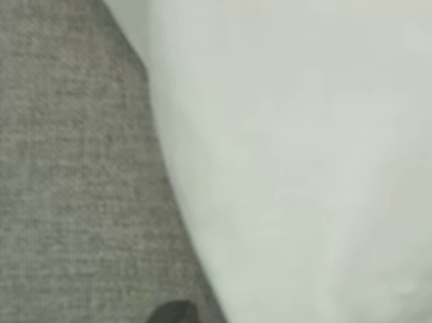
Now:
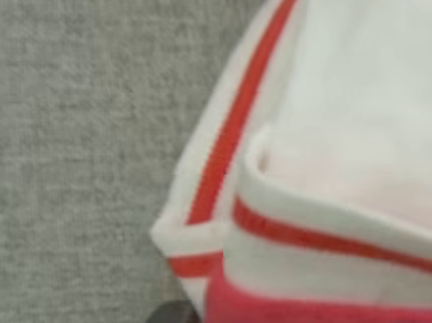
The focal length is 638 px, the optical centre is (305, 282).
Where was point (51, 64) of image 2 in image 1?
[51, 58]
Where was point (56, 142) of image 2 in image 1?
[50, 126]
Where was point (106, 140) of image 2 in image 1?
[95, 126]
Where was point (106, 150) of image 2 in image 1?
[95, 135]
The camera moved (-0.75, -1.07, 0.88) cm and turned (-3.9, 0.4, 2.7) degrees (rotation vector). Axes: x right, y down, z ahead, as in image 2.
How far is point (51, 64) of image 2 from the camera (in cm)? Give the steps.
Match in image 1: (51, 58)
Lens distortion: small
Without the rotation = (51, 58) rotated by (3.9, -0.4, -2.7) degrees = (27, 20)
Disparity in y = 20 - 64 = -44 px
Pixels from centre = 20 - 282 = -262 px
Depth = (focal length * move down - pixels from centre * move ahead) / disparity = (638 * (-1.07) - (-262) * 0.88) / (-44) = (-682.66 - (-230.56)) / (-44) = -452.1 / (-44) = 10.3 cm
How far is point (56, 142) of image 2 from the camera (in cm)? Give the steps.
Match in image 1: (50, 126)
Lens distortion: small
Without the rotation = (50, 126) rotated by (3.9, -0.4, -2.7) degrees = (32, 91)
Disparity in y = 91 - 142 = -51 px
Pixels from centre = 91 - 282 = -191 px
Depth = (focal length * move down - pixels from centre * move ahead) / disparity = (638 * (-1.07) - (-191) * 0.88) / (-51) = (-682.66 - (-168.08)) / (-51) = -514.58 / (-51) = 10.1 cm
